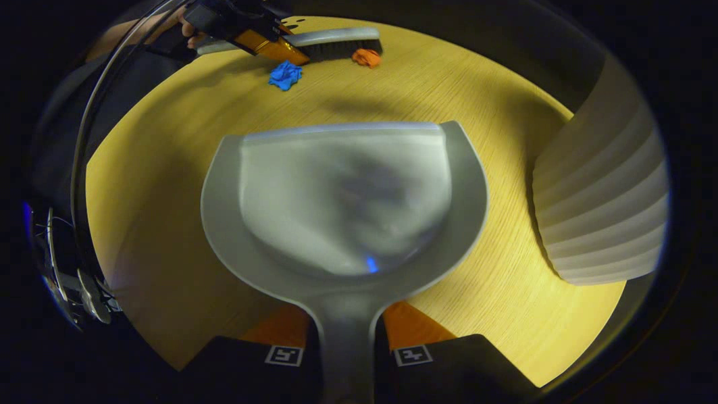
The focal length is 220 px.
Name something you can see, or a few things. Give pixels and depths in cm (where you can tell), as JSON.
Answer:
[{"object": "grey dustpan", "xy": [346, 201], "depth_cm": 15.5}, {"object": "orange scrap", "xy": [367, 57], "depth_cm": 21.5}, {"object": "bin", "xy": [601, 201]}, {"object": "broom", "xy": [335, 43]}]

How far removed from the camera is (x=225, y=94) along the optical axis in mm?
217

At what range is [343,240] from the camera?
0.482 ft

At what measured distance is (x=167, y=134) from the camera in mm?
197

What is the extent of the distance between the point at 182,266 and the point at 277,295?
11.4cm

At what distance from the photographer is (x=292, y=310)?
0.108 meters

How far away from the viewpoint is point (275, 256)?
0.143 metres

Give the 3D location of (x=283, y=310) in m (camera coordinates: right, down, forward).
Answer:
(-0.043, 0.073, 0.107)

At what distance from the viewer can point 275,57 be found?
20.0cm

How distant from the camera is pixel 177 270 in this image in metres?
0.133

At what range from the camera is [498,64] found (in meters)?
0.242

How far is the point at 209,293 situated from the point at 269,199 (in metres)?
0.104

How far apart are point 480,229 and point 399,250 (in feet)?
0.186

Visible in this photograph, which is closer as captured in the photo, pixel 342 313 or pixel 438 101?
pixel 342 313

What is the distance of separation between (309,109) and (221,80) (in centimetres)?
20.7

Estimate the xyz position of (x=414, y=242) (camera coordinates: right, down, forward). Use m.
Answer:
(0.038, 0.031, 0.143)

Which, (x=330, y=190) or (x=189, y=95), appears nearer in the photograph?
(x=330, y=190)

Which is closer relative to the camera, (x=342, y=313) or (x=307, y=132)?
(x=342, y=313)
